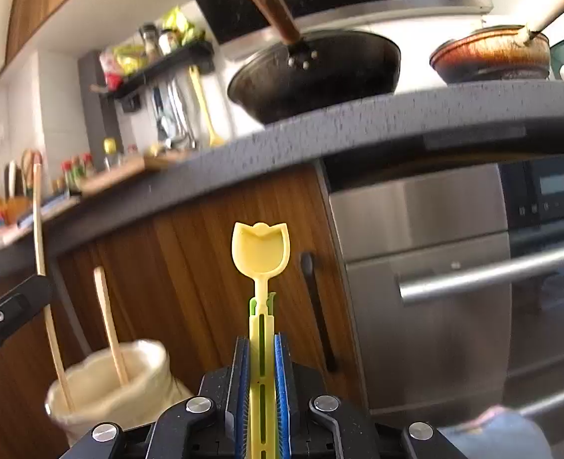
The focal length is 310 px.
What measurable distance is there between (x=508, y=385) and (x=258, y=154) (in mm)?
443

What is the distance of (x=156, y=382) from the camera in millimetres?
128

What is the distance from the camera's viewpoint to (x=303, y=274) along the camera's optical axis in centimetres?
32.6

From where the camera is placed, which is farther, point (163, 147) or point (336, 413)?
point (163, 147)

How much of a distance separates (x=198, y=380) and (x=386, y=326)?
0.280 m

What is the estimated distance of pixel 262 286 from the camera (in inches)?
4.88

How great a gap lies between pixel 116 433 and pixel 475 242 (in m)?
0.351

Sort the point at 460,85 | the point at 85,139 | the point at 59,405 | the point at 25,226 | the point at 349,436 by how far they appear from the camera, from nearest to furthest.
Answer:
the point at 349,436 → the point at 59,405 → the point at 460,85 → the point at 25,226 → the point at 85,139

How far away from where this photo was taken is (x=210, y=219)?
0.358 m

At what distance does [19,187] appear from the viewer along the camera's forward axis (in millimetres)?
692

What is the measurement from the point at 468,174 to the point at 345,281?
185mm

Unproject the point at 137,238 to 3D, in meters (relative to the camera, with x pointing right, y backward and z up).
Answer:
(-0.196, -0.387, -0.008)

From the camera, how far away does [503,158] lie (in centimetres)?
29.0

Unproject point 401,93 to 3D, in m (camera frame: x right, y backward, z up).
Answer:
(0.117, -0.263, 0.135)

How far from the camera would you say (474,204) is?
0.943 ft

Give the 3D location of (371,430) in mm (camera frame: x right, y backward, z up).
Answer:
(24, -63, -50)

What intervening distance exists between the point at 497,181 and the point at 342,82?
30.2cm

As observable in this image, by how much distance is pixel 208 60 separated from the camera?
87.3cm

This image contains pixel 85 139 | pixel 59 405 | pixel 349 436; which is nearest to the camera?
pixel 349 436

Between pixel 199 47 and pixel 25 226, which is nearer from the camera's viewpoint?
pixel 25 226

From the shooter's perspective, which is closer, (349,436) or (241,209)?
(349,436)

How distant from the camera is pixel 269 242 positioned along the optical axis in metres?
0.131

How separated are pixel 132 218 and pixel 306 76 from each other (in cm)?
34.0
